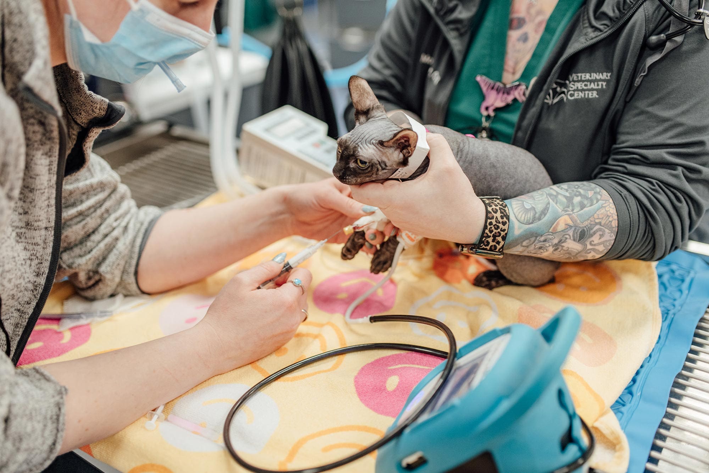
* **d(the white tape on cat's head at [419, 148], the pink dinosaur pin at [499, 94]):** 27.6 centimetres
* **estimated depth of the iv tubing at [372, 290]:** 78.5 centimetres
* **the point at [647, 289] depth (from camera):** 80.6 centimetres
* **the pink dinosaur pin at [499, 94] distance from lens:** 83.7 centimetres
* **the yellow towel at [363, 378] z-depth:** 68.9 centimetres
* **the white tape on cat's head at [419, 148] depth:** 62.4 centimetres
* **3D distance between the yellow towel at [363, 378] and the iv tubing at [372, 290]:** 13.6 centimetres
